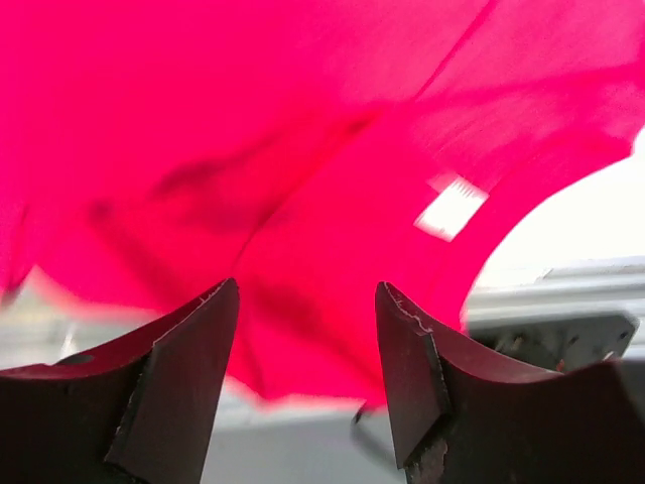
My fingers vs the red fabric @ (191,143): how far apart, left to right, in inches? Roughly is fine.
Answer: left: 2 inches
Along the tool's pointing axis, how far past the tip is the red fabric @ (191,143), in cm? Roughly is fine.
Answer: around 7 centimeters
